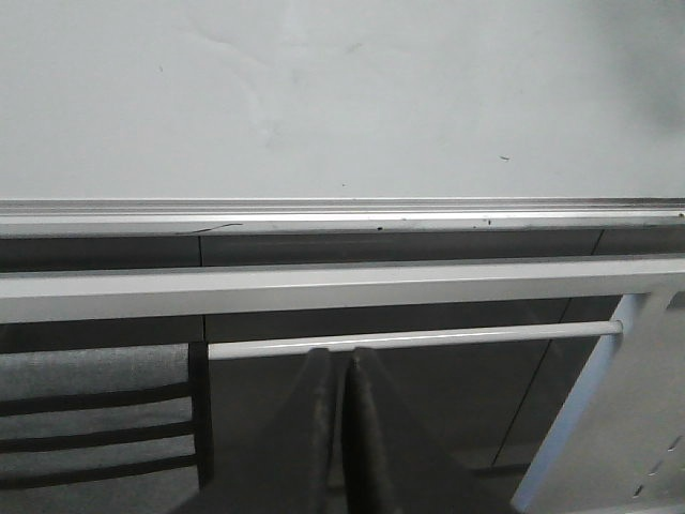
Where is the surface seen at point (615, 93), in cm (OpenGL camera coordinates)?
(13.6, 7.1, -26.5)

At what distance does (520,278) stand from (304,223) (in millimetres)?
144

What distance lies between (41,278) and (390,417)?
0.831 feet

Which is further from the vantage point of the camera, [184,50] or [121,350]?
[121,350]

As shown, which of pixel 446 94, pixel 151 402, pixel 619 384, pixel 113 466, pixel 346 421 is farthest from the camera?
pixel 619 384

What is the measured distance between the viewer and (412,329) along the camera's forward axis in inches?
14.02

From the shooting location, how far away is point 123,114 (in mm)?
229

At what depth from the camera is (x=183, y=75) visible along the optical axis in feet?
0.733

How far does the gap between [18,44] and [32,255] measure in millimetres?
109

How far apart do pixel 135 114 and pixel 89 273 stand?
101 millimetres

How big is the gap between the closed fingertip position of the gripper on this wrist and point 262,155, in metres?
0.157

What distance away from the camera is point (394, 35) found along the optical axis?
229 mm

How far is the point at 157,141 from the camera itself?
0.238 metres

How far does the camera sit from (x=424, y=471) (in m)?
0.070

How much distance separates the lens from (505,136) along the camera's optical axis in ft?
0.882

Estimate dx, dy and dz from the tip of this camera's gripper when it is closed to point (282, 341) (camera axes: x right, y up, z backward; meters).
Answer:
(-0.039, -0.035, -0.223)

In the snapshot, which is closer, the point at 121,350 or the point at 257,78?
the point at 257,78

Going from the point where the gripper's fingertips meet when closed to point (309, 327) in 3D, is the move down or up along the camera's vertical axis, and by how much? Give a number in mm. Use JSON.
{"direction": "down", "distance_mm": 25}

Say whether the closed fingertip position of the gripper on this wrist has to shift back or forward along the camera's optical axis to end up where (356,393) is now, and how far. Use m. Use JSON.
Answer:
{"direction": "back", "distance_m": 0.024}

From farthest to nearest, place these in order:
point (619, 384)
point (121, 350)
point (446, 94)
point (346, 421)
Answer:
point (619, 384), point (121, 350), point (446, 94), point (346, 421)

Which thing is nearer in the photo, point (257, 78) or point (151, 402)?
point (257, 78)

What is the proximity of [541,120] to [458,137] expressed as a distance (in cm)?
4.3

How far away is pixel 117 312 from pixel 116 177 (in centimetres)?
8.0

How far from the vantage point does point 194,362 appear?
0.323 metres

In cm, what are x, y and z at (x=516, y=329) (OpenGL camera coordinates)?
(12.0, -6.5, -36.8)

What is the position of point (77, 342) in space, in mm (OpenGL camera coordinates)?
(-153, -61, -306)

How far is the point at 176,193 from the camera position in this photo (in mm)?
256
